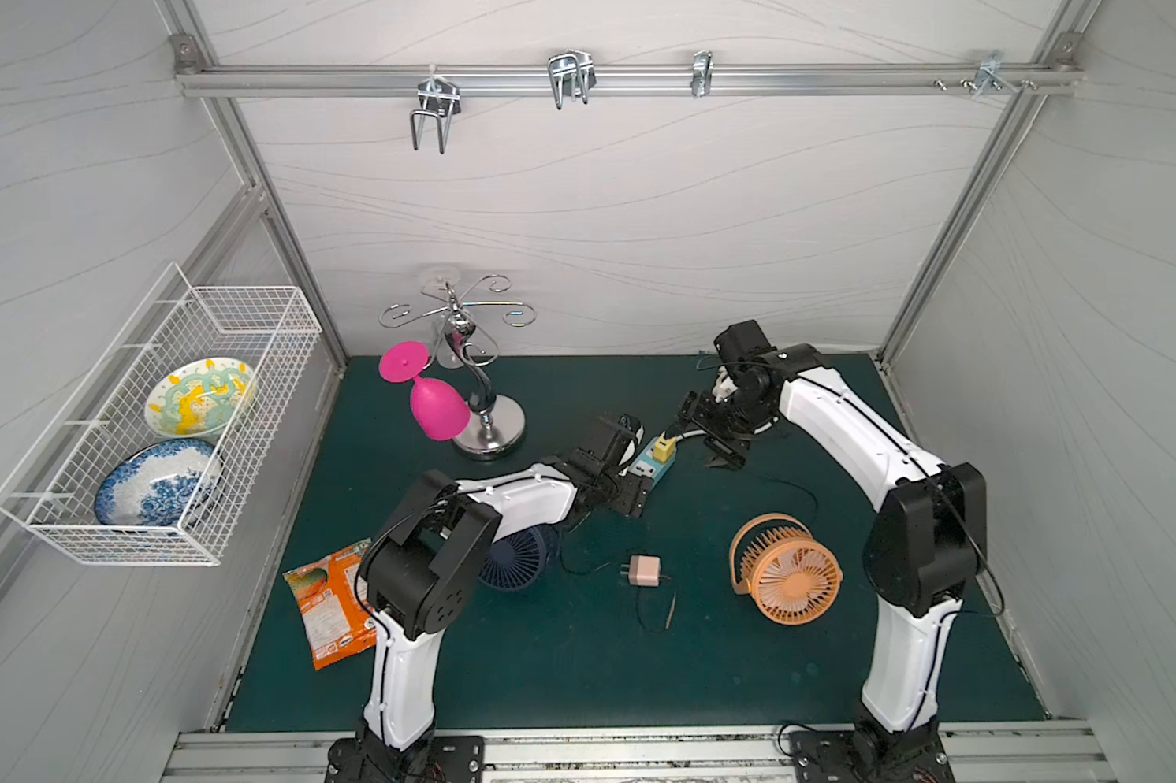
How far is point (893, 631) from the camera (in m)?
0.592
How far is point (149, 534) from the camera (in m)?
0.549
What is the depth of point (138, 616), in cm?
71.3
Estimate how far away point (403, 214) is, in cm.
101.4
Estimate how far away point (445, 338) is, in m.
0.924
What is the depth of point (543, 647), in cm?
85.4
